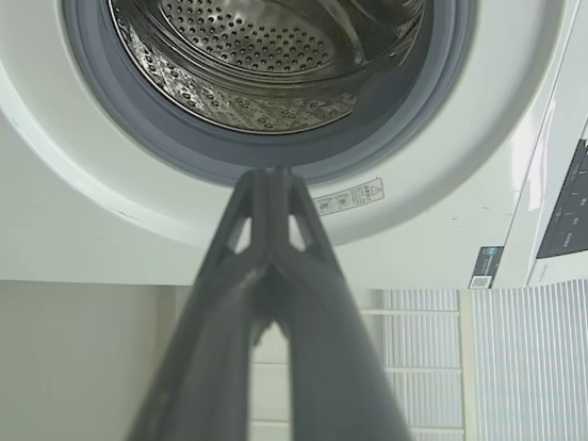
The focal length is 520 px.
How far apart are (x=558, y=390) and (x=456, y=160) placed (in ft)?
6.141

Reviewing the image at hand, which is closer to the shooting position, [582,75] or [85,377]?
[582,75]

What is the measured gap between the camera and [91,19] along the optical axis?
0.430m

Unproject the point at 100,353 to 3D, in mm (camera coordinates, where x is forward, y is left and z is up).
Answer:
(1359, 490, -332)

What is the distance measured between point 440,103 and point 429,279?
214 millimetres

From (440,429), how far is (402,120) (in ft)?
6.091

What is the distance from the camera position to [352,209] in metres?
0.564

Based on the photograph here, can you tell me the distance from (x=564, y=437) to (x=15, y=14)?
223.0 cm

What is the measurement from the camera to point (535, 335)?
81.96 inches

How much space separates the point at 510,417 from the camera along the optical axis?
2.055 m

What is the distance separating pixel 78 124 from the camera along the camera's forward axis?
0.498 meters

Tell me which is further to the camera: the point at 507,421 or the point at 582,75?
the point at 507,421

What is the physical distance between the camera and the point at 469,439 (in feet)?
6.753

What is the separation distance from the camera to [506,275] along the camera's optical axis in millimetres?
603

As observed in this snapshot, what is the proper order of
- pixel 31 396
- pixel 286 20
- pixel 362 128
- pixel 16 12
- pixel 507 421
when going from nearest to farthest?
pixel 16 12, pixel 362 128, pixel 286 20, pixel 31 396, pixel 507 421

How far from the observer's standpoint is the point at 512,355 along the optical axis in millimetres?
2087

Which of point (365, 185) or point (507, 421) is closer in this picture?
point (365, 185)

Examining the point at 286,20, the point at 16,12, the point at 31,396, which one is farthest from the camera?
the point at 31,396

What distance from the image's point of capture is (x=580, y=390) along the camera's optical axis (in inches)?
80.12

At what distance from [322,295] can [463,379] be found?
219.2cm

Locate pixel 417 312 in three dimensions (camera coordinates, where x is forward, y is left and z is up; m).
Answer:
(2.146, -0.478, -0.358)

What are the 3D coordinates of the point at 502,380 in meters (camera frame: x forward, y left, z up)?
(2.079, -0.777, -0.597)

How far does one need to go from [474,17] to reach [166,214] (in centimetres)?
36.3
